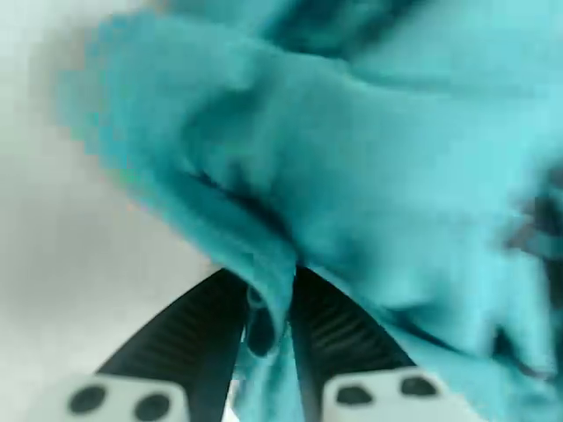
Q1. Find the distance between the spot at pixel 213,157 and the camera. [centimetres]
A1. 11.5 cm

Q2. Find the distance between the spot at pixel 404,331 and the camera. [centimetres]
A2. 14.0 cm

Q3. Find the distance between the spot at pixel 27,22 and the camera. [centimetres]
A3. 10.6 cm

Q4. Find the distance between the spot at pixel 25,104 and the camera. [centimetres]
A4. 11.4 cm

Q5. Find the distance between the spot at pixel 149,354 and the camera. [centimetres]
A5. 8.7 cm

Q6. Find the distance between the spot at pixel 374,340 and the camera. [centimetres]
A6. 9.3 cm

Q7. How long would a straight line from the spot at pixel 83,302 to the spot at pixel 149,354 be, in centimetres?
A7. 6.0 cm

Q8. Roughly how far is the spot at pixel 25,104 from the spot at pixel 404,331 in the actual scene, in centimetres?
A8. 13.9 cm

